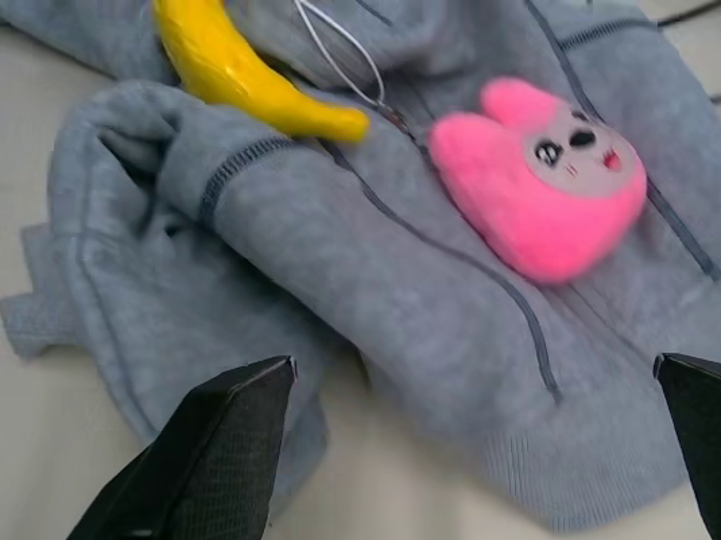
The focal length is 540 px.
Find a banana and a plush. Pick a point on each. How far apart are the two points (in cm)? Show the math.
Banana: at (239, 68), depth ≈ 21.4 cm
Plush: at (550, 187), depth ≈ 21.9 cm
Gap in the image plane ≈ 13.5 cm
Depth gap = 21.9 - 21.4 = 0.5 cm
Distance = sqrt(gap in the image plane^2 + depth gap^2) = sqrt(13.5^2 + 0.5^2) = 13.5 cm
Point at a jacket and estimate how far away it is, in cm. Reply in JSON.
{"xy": [448, 309], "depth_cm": 18.0}
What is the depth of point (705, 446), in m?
0.085
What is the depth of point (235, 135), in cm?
17.3
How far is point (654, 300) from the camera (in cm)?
23.6
